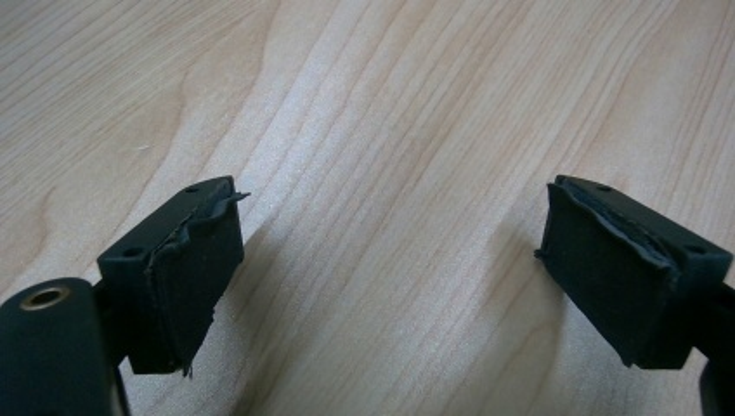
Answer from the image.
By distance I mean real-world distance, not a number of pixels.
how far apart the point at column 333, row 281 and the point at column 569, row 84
10.1 cm

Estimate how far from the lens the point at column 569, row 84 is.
12.5 cm

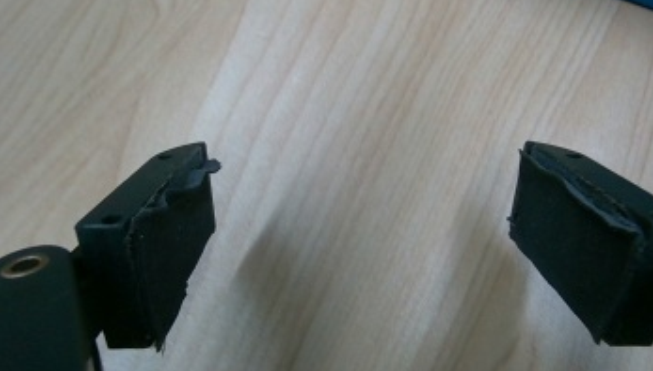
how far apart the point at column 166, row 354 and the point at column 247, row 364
2.2 cm

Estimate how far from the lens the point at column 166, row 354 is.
10.7 cm

